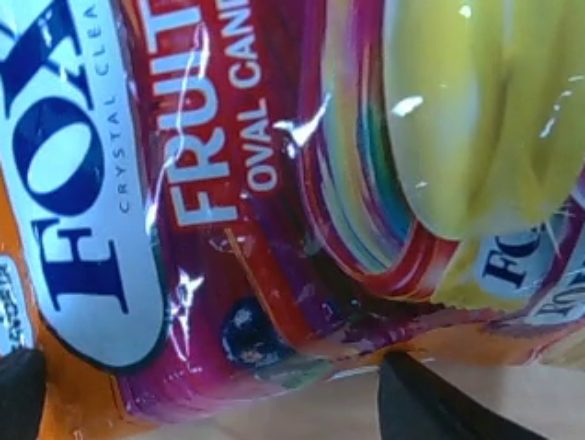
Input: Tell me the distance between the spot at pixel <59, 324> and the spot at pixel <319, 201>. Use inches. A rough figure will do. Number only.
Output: 2
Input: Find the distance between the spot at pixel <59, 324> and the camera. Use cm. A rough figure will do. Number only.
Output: 12
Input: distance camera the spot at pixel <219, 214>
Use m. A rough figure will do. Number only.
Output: 0.11
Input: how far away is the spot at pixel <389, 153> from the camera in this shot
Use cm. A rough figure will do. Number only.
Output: 10
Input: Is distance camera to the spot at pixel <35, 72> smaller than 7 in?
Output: yes
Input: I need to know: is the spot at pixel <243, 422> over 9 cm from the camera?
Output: yes
